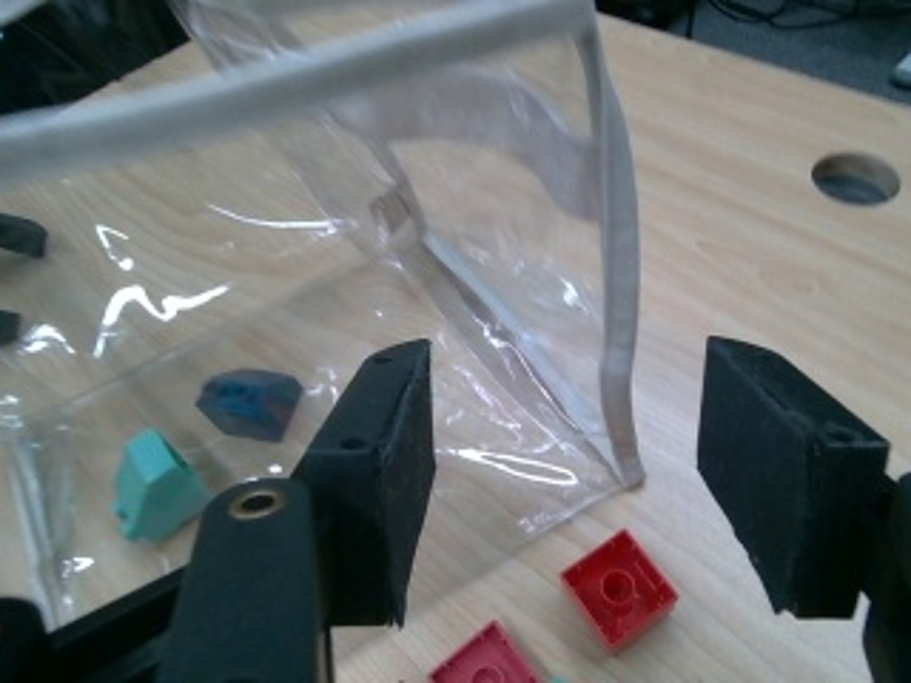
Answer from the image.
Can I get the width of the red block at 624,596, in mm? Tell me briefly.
Width-wise, the red block at 624,596 comes in at 30 millimetres.

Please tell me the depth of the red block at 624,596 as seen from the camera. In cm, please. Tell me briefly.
From the viewpoint of this photo, the red block at 624,596 is 22.9 centimetres away.

